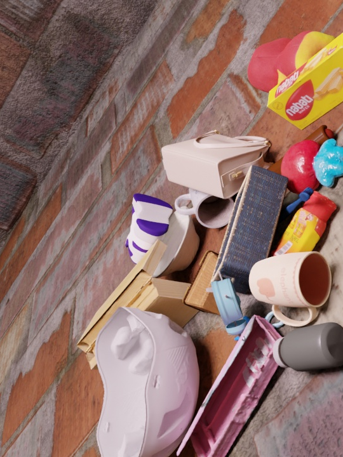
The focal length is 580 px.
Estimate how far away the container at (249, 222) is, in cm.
100.5
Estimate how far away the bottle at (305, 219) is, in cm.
93.9
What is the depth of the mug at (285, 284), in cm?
87.2
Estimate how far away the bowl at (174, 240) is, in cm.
128.0
